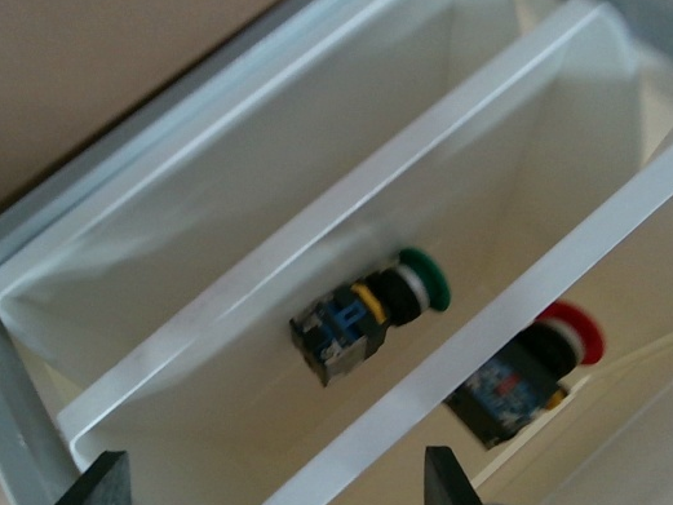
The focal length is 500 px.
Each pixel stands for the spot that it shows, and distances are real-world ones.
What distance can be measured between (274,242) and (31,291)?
0.346ft

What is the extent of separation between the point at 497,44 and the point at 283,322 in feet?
0.541

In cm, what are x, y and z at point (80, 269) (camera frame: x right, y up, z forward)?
(-11.0, -0.7, 20.8)

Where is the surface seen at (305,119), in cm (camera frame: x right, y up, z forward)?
(-1.4, 6.1, 23.2)

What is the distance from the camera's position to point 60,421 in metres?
0.167

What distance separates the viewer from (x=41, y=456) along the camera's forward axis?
0.159m

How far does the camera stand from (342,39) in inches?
8.75

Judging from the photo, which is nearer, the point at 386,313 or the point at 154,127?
the point at 154,127

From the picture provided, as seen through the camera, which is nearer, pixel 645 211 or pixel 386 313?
pixel 645 211

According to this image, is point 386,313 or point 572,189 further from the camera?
point 572,189

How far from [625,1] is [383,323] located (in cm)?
16.0

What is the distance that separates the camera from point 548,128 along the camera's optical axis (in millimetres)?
253

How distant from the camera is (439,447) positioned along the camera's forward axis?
148mm

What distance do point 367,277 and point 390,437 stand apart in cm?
11.2

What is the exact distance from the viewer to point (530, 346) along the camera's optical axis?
28.3 cm

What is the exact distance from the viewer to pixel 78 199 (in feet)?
0.649

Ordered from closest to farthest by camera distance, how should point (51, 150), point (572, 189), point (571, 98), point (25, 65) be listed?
point (25, 65)
point (51, 150)
point (571, 98)
point (572, 189)

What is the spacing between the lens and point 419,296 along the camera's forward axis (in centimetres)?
24.3

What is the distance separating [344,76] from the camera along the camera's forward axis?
0.231 m

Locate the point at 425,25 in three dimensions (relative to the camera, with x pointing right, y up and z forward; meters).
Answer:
(0.042, 0.107, 0.242)

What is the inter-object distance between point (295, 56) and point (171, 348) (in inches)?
5.19

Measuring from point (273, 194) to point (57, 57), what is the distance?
108 millimetres

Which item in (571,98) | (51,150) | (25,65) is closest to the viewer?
(25,65)
